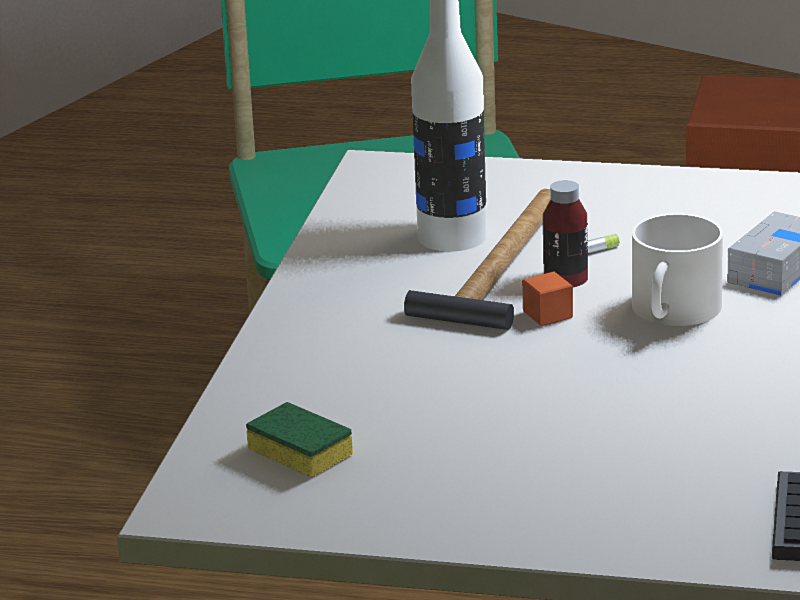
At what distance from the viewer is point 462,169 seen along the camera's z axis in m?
2.741

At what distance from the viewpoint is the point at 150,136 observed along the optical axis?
17.282 ft

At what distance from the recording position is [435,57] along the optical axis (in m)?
2.699

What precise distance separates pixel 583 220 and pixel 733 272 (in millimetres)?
166

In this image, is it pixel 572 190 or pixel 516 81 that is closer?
pixel 572 190

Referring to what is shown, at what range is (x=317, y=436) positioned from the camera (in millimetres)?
2375

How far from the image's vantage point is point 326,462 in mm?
2370

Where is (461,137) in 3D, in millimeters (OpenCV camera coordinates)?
(65, -172, 2724)

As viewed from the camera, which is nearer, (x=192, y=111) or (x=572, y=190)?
(x=572, y=190)

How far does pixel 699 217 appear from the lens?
103.84 inches

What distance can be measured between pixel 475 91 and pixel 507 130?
2513mm

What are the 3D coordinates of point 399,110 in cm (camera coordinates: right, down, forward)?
(-0.1, -39.2, 533.8)

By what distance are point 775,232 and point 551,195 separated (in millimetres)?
242

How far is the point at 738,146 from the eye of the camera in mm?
4095

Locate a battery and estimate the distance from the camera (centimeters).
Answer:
(603, 243), 276.0 centimeters

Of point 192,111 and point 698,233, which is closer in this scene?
point 698,233

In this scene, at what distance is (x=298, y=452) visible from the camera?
2363 mm

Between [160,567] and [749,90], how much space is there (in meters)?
1.251

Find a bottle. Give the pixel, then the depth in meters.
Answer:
(566, 234), 2.663 meters
